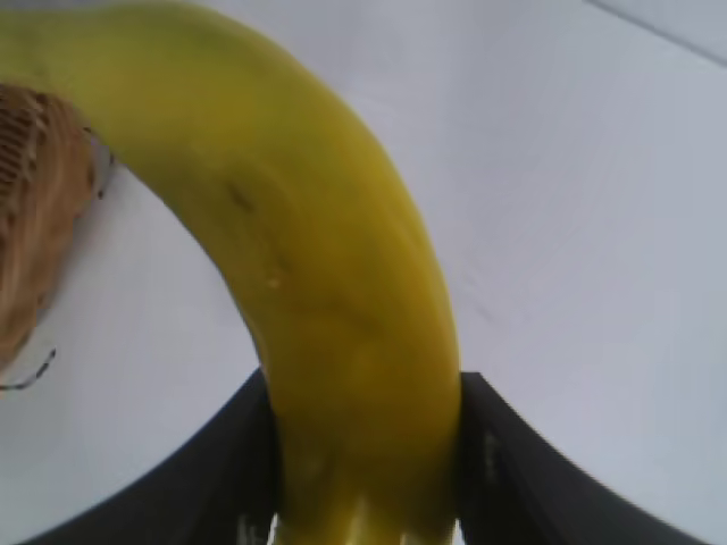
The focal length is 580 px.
Find the depth of point x=591, y=165. Measure in centimetres. A rough figure will do.
=> Around 32 centimeters
From the camera's viewpoint, is point x=324, y=416 closer in than point x=590, y=349?
=> Yep
What's the length of the vector from point x=511, y=277 to point x=268, y=417 in centimetres? A rough figure will do.
=> Around 24 centimeters
I'd like to know which is nearer the camera: point x=511, y=277 or point x=268, y=417.
=> Point x=268, y=417
the depth at point x=237, y=443 in centimetres? A rough figure will do.
=> Around 9 centimeters
Point x=211, y=148 — depth in centimetres? A rough figure will do.
=> Around 8 centimeters
Estimate the real-world distance between point x=324, y=416 and point x=591, y=165. Measure in centimetres. A rough figure will do.
=> Around 27 centimeters
